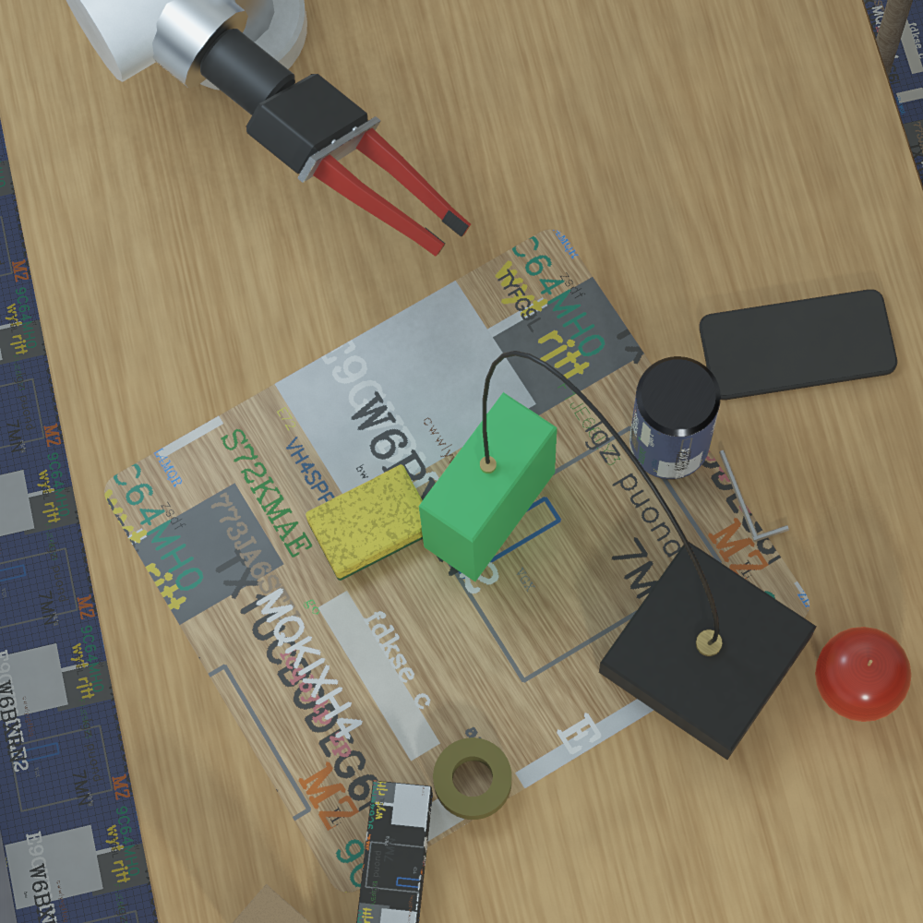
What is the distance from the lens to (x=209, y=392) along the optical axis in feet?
6.758

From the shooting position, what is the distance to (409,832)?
1907mm

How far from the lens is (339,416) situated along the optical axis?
205.1 centimetres

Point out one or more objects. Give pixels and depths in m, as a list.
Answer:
- phone [798, 343]: 2.053 m
- hex key [744, 507]: 2.015 m

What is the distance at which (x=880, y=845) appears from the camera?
193.4 centimetres

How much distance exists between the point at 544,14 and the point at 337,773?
691 mm

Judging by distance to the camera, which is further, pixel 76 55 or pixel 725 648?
pixel 76 55

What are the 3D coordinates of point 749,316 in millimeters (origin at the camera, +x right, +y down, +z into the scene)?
(240, -121, 2061)

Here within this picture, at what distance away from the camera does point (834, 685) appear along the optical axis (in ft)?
6.285

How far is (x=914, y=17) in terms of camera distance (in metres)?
3.165

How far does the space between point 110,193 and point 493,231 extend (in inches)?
13.00

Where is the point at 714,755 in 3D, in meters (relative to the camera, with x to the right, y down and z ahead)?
(0.201, 0.233, 1.959)

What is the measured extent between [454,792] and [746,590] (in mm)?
280

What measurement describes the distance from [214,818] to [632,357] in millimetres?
512

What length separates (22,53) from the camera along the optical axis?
2.158 metres

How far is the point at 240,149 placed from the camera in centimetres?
212.6

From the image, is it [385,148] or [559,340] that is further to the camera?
[559,340]
